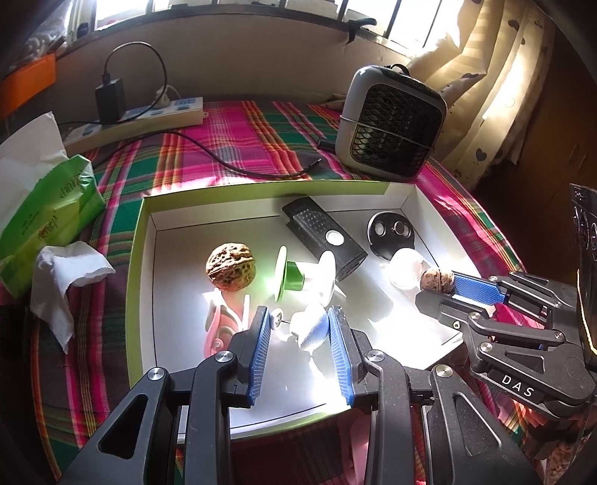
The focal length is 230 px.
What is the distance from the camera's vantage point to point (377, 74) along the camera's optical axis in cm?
16.9

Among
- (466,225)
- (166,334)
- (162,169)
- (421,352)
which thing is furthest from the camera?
(466,225)

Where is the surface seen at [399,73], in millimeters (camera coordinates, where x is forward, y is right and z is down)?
(169, 106, -190)

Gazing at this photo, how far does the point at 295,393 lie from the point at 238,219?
0.129m

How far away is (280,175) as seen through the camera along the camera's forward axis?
0.718 feet

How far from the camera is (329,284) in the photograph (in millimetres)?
124

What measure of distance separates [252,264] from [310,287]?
0.121ft

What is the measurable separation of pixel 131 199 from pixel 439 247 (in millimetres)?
291

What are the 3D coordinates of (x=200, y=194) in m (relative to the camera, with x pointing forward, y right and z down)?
(0.144, -0.066, -0.040)

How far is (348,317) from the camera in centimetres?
14.5

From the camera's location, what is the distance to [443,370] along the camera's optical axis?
0.063m

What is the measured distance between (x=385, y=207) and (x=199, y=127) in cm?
26.8

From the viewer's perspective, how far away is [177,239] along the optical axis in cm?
15.2

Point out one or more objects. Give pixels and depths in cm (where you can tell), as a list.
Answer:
- power strip (149, 115): 23.3 cm
- walnut (231, 270): 12.4 cm
- crumpled tissue (63, 276)
- green tissue pack (49, 208)

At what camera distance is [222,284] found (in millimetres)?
125

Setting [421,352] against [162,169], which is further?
[162,169]

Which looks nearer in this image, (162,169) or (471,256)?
(162,169)

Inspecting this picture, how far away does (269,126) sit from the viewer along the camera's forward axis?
0.990 feet
